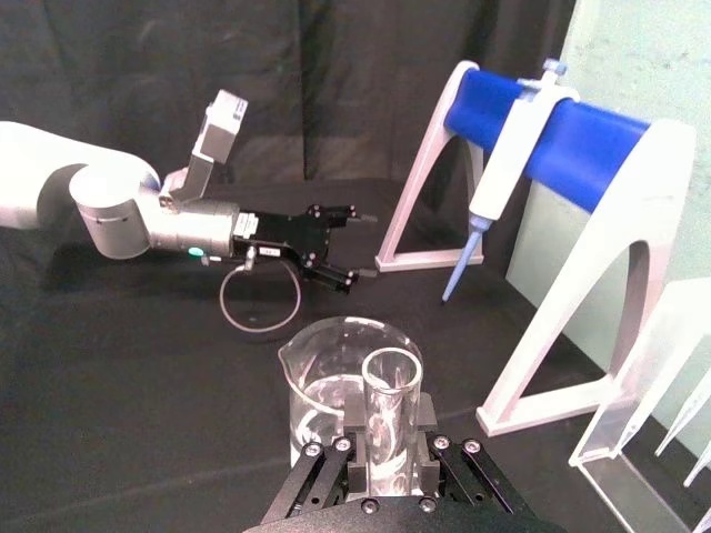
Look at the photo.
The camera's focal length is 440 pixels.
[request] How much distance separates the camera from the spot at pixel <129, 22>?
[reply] 67.1 centimetres
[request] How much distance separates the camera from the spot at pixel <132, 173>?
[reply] 42.6 centimetres
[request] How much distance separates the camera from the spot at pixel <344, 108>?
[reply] 83.7 centimetres
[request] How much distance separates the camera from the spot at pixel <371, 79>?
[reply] 81.4 centimetres
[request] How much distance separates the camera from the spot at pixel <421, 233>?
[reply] 72.8 centimetres
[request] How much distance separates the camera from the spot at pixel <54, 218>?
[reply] 42.9 centimetres
